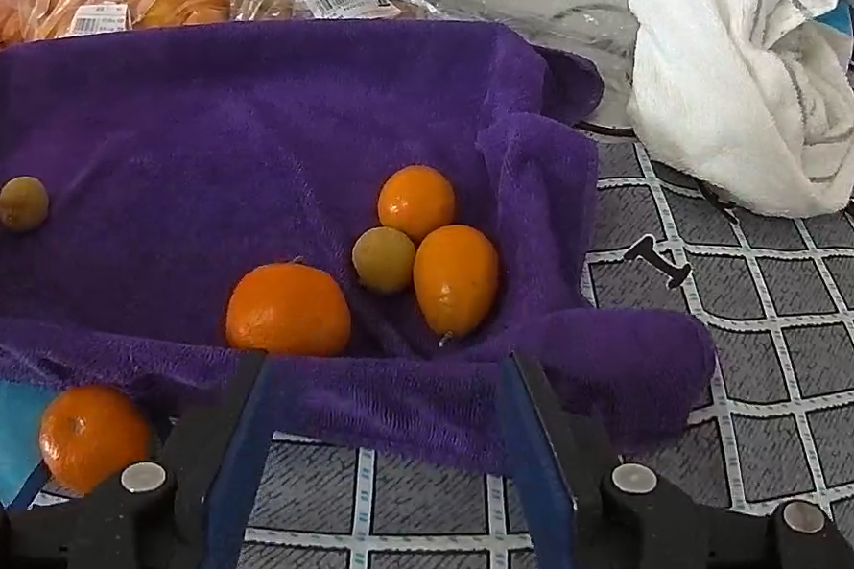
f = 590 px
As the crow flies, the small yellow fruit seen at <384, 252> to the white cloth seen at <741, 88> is 6.6 inches.
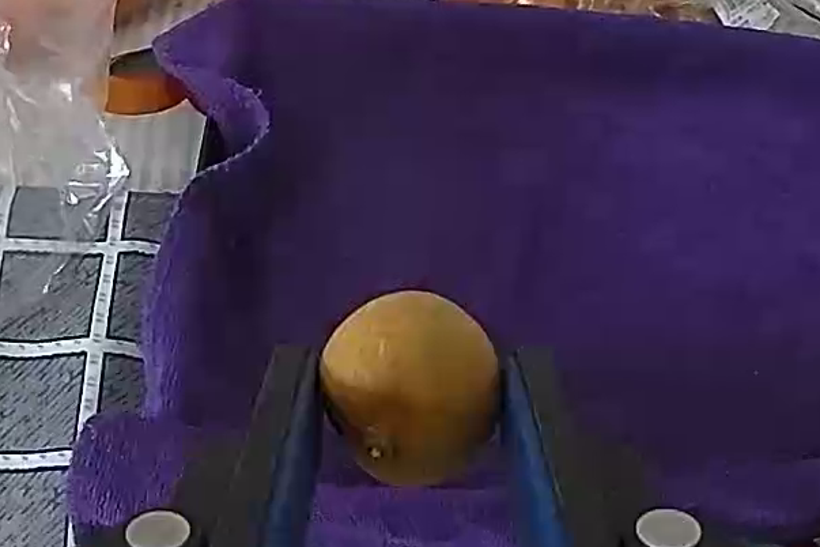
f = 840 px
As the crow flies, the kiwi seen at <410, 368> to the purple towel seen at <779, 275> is 9.2 inches.
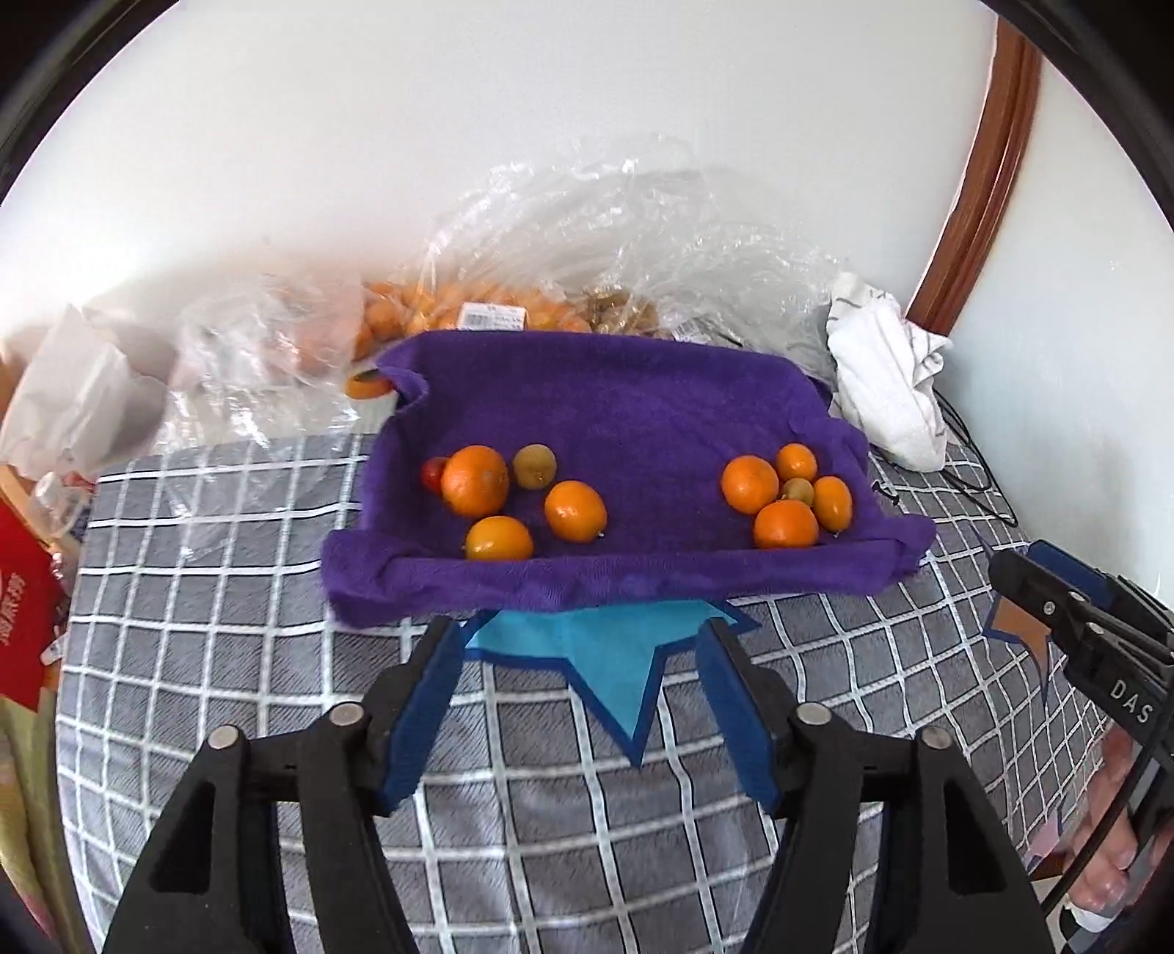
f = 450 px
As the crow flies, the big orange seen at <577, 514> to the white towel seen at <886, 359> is 13.6 inches.
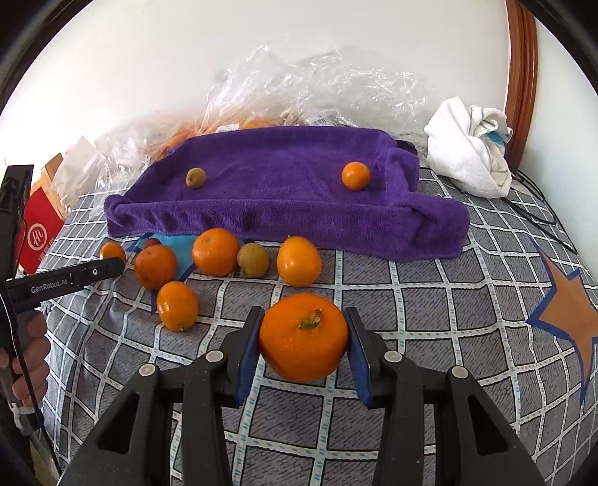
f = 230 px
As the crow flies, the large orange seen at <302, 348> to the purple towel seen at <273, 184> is 8.1 inches.
